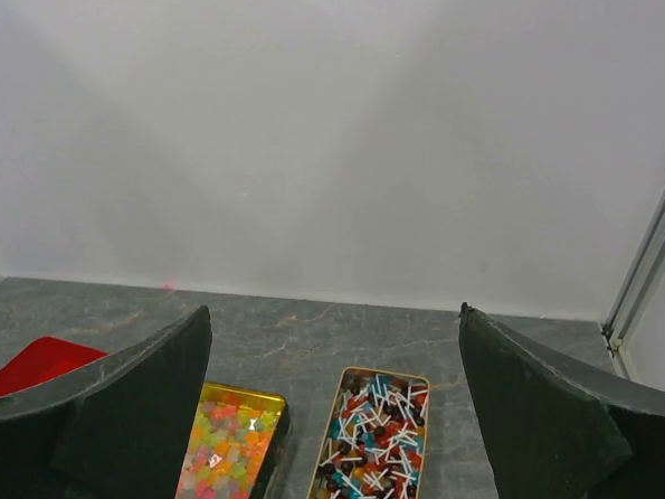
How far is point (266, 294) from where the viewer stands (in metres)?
0.785

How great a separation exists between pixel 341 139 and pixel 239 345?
35.4cm

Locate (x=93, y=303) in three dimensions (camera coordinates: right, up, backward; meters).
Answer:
(-0.438, -0.099, -0.799)

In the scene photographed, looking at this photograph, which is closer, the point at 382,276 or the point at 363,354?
the point at 363,354

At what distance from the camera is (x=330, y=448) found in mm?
517

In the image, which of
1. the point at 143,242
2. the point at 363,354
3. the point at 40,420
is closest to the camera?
the point at 40,420

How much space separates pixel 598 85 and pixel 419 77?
20.4cm

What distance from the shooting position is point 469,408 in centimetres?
56.9

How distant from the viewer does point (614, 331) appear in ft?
2.143

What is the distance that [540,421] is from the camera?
0.089m

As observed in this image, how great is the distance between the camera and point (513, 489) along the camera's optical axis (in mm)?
102

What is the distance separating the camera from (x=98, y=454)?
80 millimetres

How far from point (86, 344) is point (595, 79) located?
821 millimetres

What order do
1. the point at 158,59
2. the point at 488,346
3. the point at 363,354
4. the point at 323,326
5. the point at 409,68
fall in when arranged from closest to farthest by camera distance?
the point at 488,346 → the point at 409,68 → the point at 158,59 → the point at 363,354 → the point at 323,326

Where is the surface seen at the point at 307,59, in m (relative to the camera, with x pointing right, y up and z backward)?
(-0.030, 0.235, -0.545)

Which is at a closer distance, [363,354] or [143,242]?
[363,354]

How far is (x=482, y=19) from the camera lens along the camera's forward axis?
1.585 ft

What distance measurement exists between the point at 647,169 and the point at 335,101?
40.3cm

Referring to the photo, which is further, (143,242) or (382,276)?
(143,242)

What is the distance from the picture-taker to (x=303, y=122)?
594 millimetres

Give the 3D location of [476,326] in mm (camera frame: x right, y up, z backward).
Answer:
(43, -23, -129)

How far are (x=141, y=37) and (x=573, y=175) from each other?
589 millimetres

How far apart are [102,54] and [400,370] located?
601 millimetres
